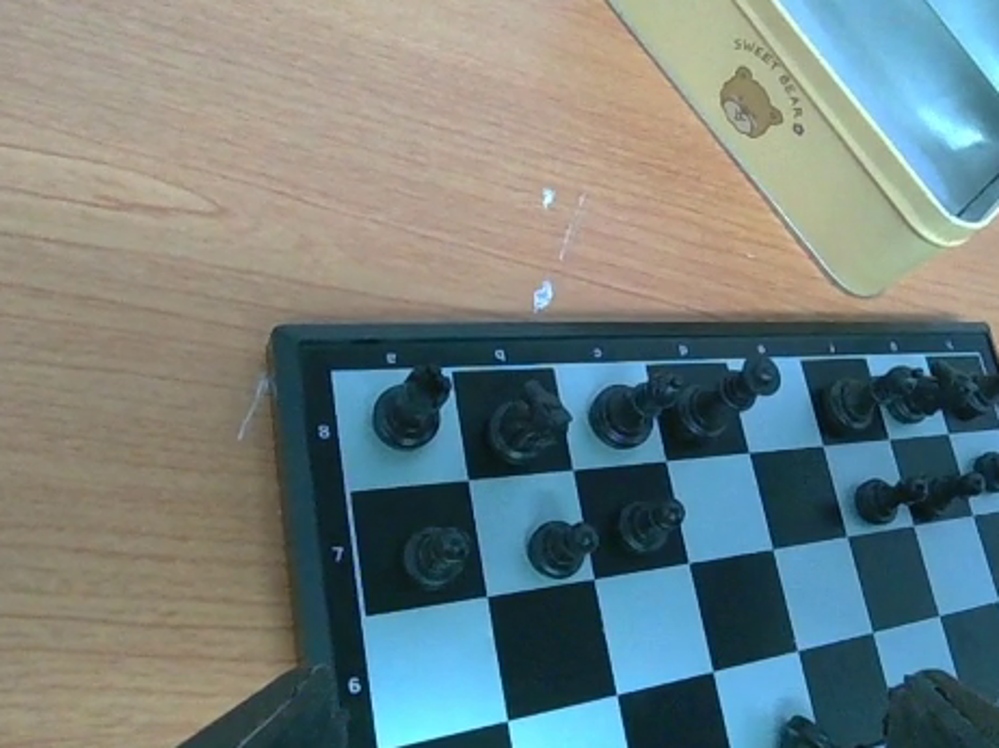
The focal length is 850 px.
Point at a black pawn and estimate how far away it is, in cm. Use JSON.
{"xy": [407, 409], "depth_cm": 20.9}
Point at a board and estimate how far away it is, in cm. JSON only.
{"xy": [561, 740], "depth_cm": 21.7}
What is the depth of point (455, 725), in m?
0.21
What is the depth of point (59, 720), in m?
0.19
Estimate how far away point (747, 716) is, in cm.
24.3
